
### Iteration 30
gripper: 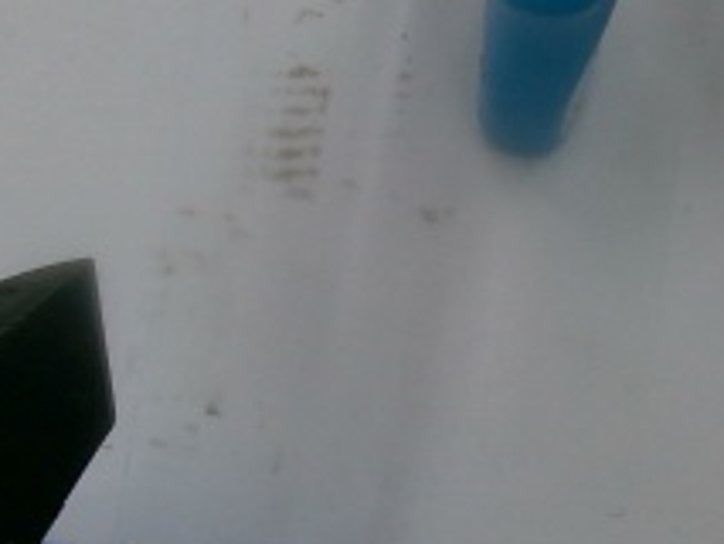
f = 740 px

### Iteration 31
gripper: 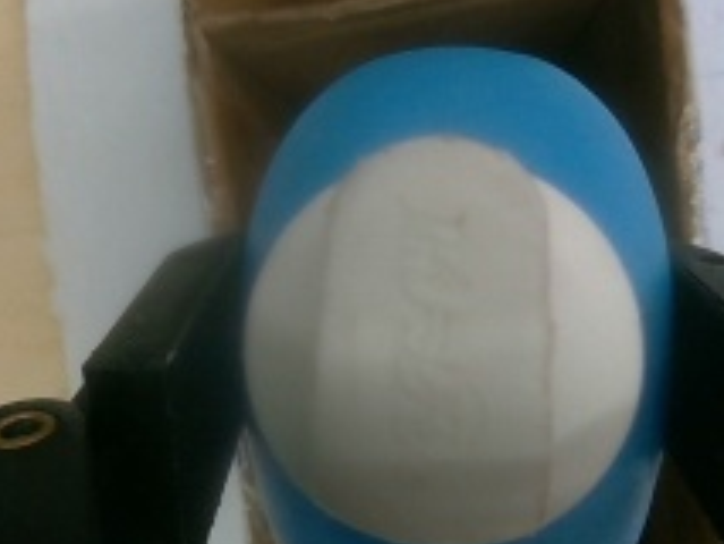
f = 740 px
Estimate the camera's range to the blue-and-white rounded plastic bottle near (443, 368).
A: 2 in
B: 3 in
B
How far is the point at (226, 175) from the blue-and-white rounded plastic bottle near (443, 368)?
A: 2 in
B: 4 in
B
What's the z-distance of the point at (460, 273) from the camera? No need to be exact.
3 in
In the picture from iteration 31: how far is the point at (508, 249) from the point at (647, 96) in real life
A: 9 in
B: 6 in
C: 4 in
C
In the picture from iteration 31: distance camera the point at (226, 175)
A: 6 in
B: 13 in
A
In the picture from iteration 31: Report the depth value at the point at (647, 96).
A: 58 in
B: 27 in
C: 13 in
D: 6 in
D
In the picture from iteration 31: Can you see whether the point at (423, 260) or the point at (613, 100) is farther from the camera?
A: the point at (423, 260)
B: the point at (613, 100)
B
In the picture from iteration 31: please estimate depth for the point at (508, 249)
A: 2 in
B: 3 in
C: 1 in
B
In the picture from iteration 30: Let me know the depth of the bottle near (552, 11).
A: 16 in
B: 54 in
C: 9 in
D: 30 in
C
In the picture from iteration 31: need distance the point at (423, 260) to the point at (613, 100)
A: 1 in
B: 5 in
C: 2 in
B
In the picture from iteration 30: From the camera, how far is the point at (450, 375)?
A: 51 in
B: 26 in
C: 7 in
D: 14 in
D
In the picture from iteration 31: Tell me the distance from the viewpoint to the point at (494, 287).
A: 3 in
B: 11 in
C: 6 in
A
